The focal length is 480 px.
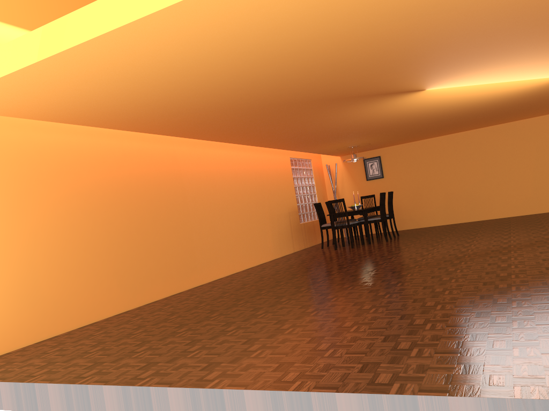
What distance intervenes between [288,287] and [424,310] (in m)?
1.90

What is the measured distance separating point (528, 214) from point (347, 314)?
6869 mm

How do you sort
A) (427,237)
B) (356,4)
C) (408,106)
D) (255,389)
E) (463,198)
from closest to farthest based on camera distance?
(255,389) → (356,4) → (408,106) → (427,237) → (463,198)

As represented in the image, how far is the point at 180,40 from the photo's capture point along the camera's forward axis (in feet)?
8.26

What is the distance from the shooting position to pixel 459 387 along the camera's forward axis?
1.73m

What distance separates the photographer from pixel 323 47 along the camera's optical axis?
2978 mm

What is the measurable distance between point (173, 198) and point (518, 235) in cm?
425

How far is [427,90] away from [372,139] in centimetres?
326

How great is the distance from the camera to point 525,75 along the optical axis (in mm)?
4759

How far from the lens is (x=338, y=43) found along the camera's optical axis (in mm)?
2954

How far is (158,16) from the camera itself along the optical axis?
2.20 metres

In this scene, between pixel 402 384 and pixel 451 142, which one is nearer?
pixel 402 384

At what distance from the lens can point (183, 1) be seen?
2091 millimetres

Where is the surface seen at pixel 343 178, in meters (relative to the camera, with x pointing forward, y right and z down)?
(10.11, 1.46, -0.58)

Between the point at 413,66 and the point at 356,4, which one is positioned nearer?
the point at 356,4

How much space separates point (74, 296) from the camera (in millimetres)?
4190

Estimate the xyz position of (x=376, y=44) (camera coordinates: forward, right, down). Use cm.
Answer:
(309, 66, -105)

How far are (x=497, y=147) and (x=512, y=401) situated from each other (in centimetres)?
809

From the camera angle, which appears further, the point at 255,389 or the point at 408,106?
the point at 408,106

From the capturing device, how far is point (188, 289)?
18.3ft

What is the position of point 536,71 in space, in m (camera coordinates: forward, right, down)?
(4.68, 2.58, -1.32)

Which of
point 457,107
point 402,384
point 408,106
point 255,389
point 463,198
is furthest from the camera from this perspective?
point 463,198

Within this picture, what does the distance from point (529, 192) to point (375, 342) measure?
7.45 meters
